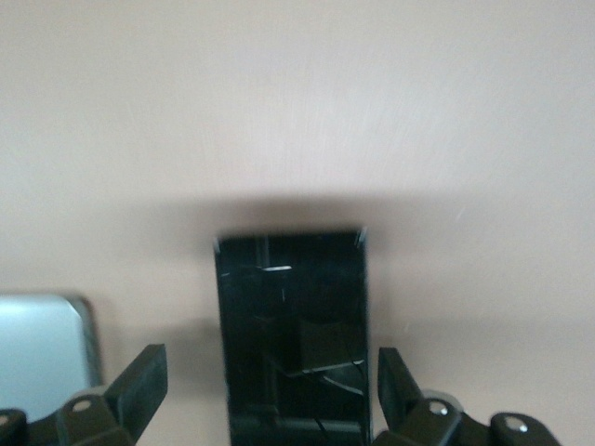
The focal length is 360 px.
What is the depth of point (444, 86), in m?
0.162
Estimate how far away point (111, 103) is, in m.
0.174
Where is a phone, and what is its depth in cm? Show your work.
Position in the image: (294, 295)
Edges: (223, 342), (367, 337)
Size in the image = √((367 − 223)² + (342 − 337)²) = 144 px
Actual size ≈ 6.6 cm
Depth = focal length × actual size ÷ size in the image = 360 × 6.6 ÷ 144 = 16.5 cm
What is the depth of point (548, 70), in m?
0.158
